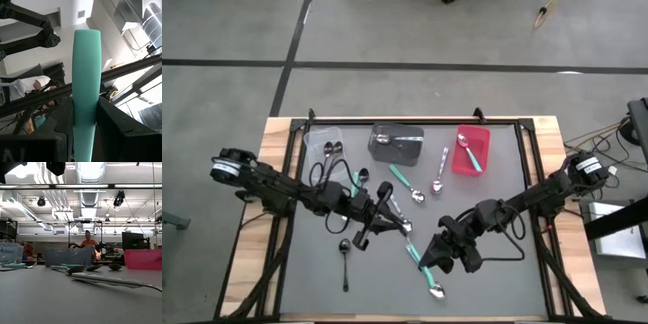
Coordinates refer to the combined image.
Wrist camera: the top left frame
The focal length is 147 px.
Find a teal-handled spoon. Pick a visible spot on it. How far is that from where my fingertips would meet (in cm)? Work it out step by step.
Where the fingertips would meet: at (87, 104), depth ≈ 10.9 cm
Teal-handled spoon: at (86, 85), depth ≈ 9.0 cm
Forward = object depth − fingertip depth = 9.0 − 10.9 = -1.9 cm
Right of the fingertips ≈ -0.3 cm
Down from the fingertips ≈ -1.5 cm
Total distance = √(forward² + right² + down²) = √((-1.9)² + (-0.3)² + (-1.5)²) = 2.4 cm
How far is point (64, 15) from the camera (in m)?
3.838
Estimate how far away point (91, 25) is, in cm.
426.7
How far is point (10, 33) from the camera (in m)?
4.173
